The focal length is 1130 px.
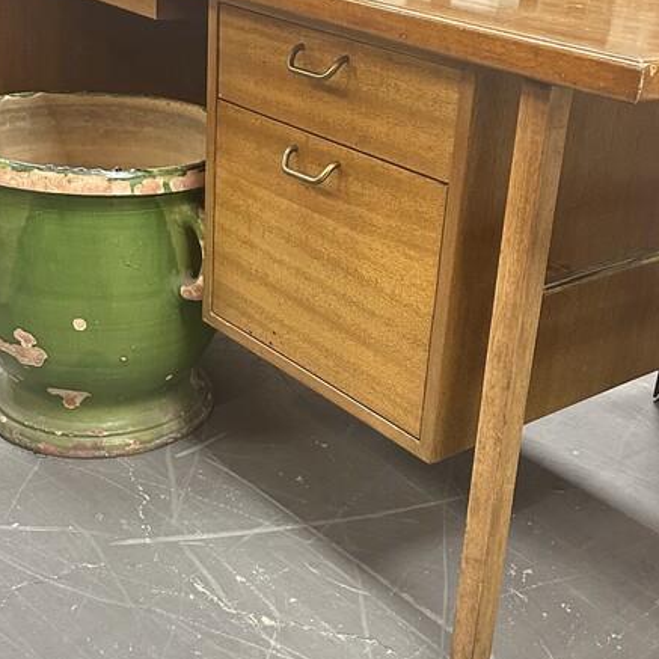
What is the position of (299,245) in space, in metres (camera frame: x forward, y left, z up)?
(1.32, 0.04, 0.10)

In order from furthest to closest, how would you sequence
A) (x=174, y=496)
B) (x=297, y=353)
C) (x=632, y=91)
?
(x=174, y=496) > (x=297, y=353) > (x=632, y=91)

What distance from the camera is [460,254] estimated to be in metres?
1.13

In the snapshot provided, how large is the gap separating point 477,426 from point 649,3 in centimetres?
49

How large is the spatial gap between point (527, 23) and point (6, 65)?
1.25 meters

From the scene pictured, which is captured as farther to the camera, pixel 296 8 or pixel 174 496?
pixel 174 496

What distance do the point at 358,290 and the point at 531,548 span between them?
54cm

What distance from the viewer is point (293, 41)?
1.25m

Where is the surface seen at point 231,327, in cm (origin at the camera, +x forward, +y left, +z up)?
(148, 13, 0)

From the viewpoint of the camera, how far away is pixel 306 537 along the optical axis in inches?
61.6

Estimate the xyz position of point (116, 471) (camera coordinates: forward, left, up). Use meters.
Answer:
(1.69, 0.32, -0.21)

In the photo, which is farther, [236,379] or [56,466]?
[236,379]

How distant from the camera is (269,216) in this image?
4.48 feet

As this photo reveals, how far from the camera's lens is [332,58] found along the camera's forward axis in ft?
3.94

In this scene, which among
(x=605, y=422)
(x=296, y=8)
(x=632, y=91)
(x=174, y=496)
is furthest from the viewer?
(x=605, y=422)

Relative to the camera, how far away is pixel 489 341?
1128mm

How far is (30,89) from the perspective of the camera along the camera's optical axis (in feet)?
6.72

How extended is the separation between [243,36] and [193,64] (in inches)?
39.5

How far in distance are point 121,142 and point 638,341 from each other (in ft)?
3.23

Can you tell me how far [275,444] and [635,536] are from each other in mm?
560

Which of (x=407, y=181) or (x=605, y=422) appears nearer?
(x=407, y=181)

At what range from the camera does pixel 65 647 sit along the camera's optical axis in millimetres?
1337

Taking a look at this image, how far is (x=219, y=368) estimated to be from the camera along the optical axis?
2036 millimetres
